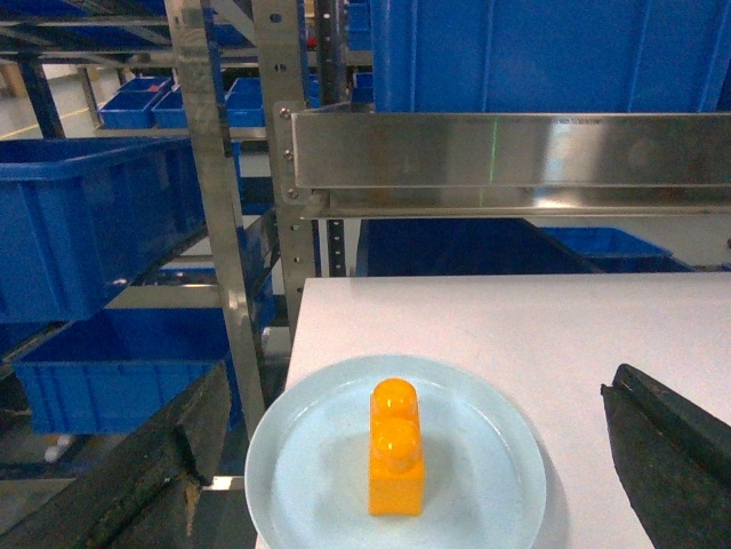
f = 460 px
Is pixel column 157, row 430 more than 5 inches from where the picture was taken?
No
i need the depth for pixel column 294, row 375
In inches, please.
14.7 inches
How far is pixel column 691, row 471 from me, looking through this camera? In inches, please.
3.1 inches
Of pixel column 275, row 25 and pixel column 186, row 248, which is a longer way from the camera?
Pixel column 186, row 248
What's the as-the-crow-flies distance from pixel column 186, row 248 to pixel column 407, row 61? In inches, please.
21.6 inches
Depth to pixel column 400, row 436, please. In inches, please.
9.9 inches
Taking depth into account, what's the distance between pixel column 400, row 436 and pixel column 275, row 25? In inches, please.
17.8 inches
Tell me how far into the scene pixel column 407, row 61 sits, measured from the camera. In inches, please.
15.8 inches
